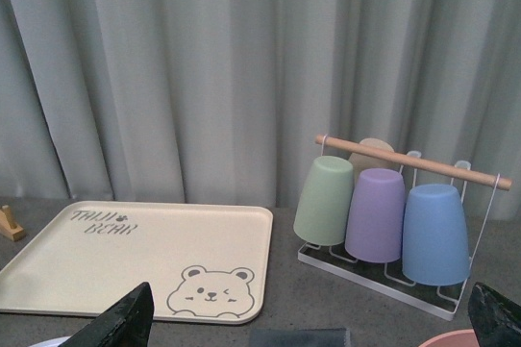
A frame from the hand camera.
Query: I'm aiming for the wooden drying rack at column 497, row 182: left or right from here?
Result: right
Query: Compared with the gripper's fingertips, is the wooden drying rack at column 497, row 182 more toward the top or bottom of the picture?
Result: top
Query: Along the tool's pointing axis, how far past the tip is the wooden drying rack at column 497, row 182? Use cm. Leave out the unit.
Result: 31.4
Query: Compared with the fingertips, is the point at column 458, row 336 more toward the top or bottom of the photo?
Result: bottom
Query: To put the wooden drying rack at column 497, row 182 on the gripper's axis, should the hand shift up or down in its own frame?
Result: down
